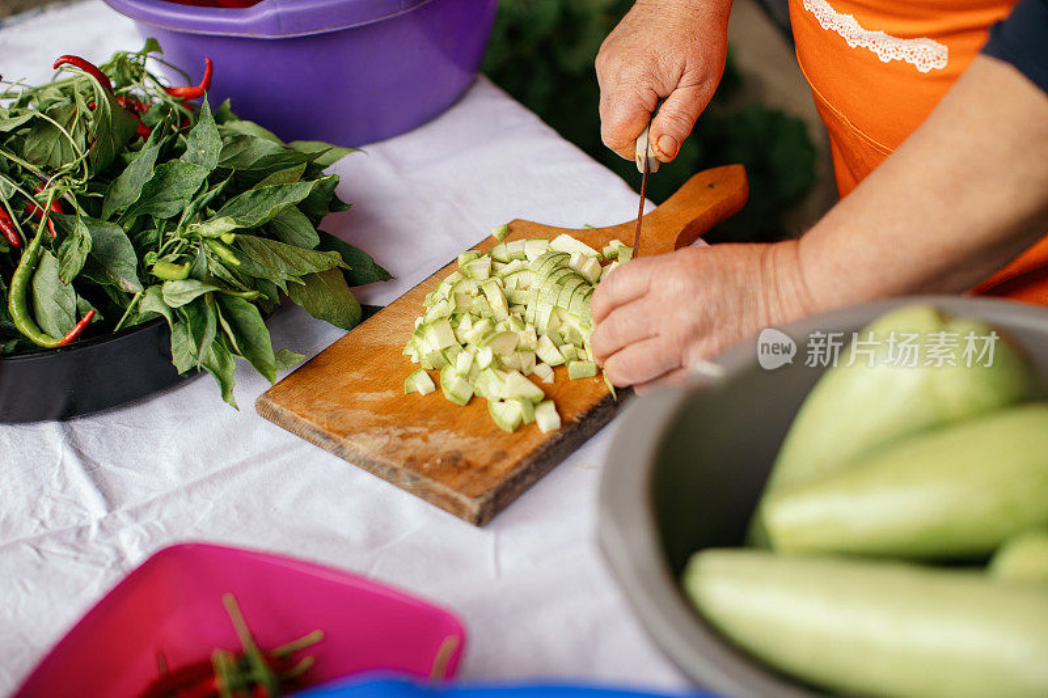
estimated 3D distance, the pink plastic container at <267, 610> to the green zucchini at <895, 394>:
353 millimetres.
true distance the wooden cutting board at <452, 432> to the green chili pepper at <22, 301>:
307 millimetres.
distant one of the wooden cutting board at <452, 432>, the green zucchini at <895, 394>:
The wooden cutting board.
